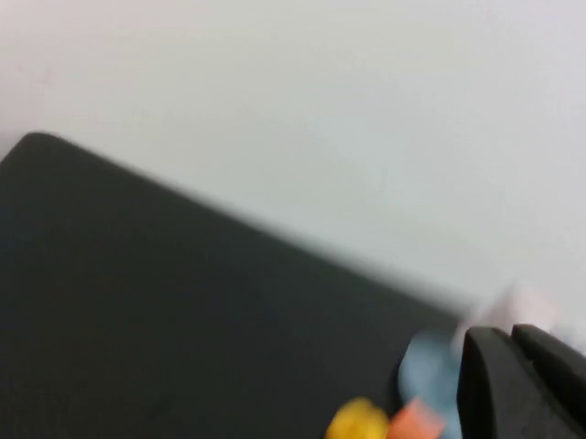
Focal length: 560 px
Is point (x=556, y=170) farther from the camera than point (x=112, y=397), or is it the other way around? point (x=556, y=170)
From where this photo was taken, how far away is point (x=540, y=41)? [centimetres] Round it. Digits only. 53
What's the spatial distance between point (x=78, y=137) and point (x=540, y=41)? [centimetres] Round it. Digits only. 48
